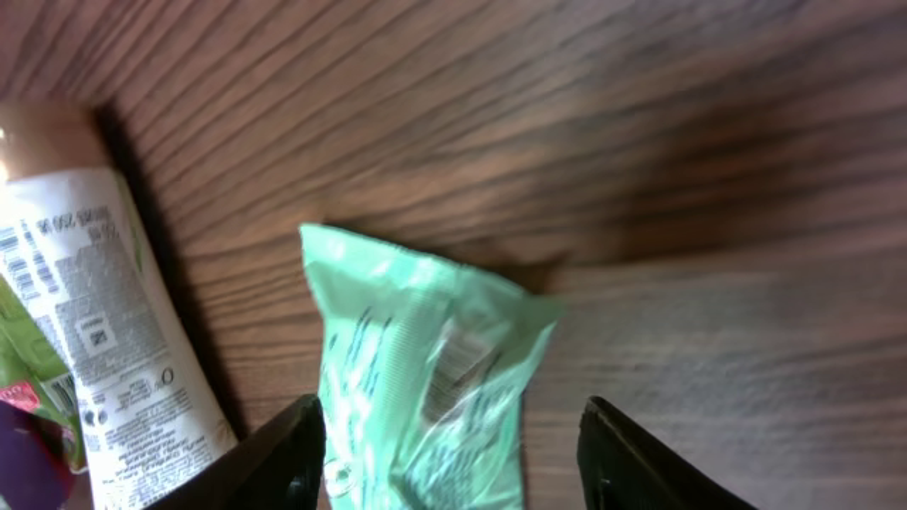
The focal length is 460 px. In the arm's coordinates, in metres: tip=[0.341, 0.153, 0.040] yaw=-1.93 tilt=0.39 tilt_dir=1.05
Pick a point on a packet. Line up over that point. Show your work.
Packet: at (440, 332)
Where the gripper would land: (493, 346)
Error right in the image ≈ -0.015 m
Error up in the image ≈ 0.002 m
Image right, in the arm's axes = (cos(yaw), sin(yaw)) = (cos(-1.93), sin(-1.93)) = (-0.352, -0.936)
Image up, in the arm's axes = (-sin(yaw), cos(yaw)) = (0.936, -0.352)
Move = error right × image right + error up × image up = -0.015 × (-0.352, -0.936) + 0.002 × (0.936, -0.352) = (0.007, 0.013) m
New position = tip + move = (0.341, 0.153) + (0.007, 0.013) = (0.348, 0.166) m
Length of the move = √(0.007² + 0.013²) = 0.015 m
Lined up to begin with (within 0.02 m)? 0.015 < 0.02, so yes
